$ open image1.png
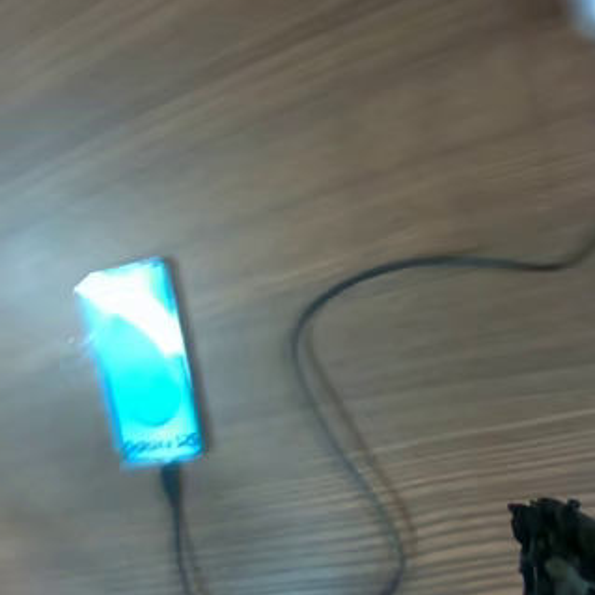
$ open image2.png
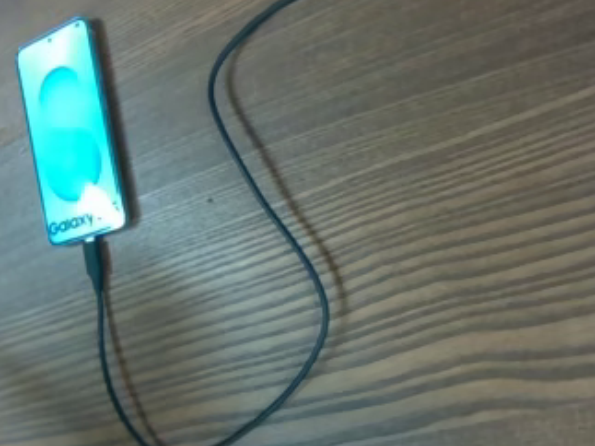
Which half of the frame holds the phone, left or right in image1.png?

left

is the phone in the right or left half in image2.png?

left

